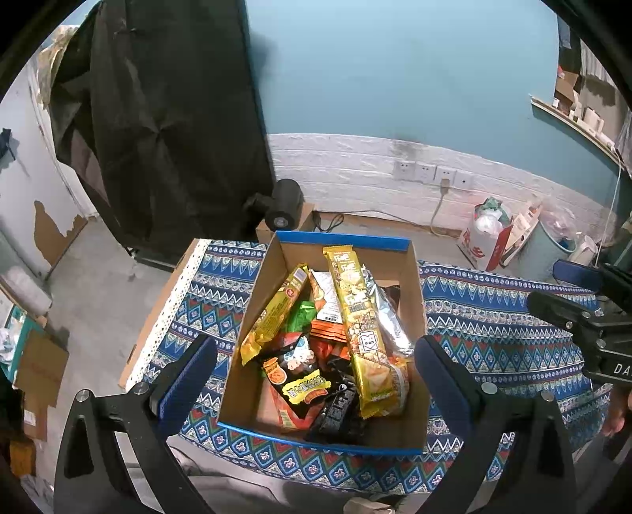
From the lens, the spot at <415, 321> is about 30.9 cm away.
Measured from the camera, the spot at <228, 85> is 54.2 cm away.
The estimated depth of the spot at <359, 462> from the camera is 24.6 cm.
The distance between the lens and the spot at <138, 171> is 46.3 cm.
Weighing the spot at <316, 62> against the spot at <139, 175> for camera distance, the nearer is the spot at <139, 175>.
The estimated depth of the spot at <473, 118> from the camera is 59.2 cm.
